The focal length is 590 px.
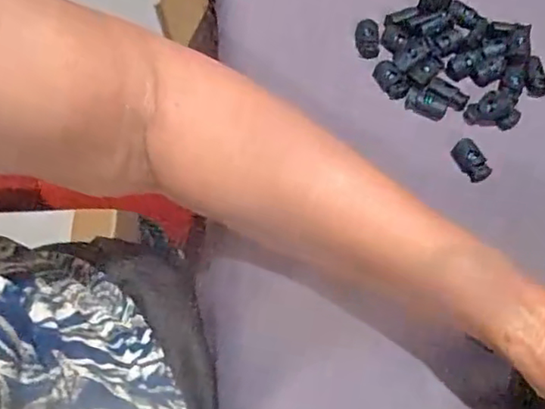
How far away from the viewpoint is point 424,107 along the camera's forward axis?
39.4 centimetres

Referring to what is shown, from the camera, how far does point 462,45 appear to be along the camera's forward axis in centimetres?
42.1

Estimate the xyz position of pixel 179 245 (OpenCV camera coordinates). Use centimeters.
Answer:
(-6.4, 3.2, 43.7)

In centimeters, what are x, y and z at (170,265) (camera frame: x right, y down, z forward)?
(-6.9, 4.5, 42.5)

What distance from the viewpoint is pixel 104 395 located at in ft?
1.046

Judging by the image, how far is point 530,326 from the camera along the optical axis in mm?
224

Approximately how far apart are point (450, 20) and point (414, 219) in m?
0.228

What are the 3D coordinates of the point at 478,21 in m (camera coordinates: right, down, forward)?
(0.149, -0.129, 0.431)

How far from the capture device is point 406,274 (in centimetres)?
25.9

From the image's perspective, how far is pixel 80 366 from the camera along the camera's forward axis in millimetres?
322

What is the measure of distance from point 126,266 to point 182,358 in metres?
0.078

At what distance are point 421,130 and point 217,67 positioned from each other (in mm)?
158

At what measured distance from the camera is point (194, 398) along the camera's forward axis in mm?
373

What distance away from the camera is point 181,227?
1.427ft

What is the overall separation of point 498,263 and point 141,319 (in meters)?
0.242

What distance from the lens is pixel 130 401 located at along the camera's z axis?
329mm
